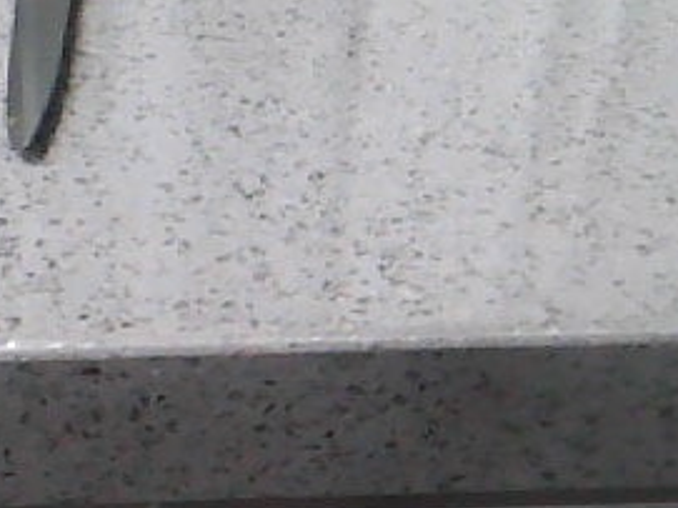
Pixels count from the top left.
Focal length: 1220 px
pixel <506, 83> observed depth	299 millimeters
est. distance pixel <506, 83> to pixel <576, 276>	77 millimeters
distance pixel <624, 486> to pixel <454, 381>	44 millimeters
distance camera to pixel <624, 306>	230 millimeters
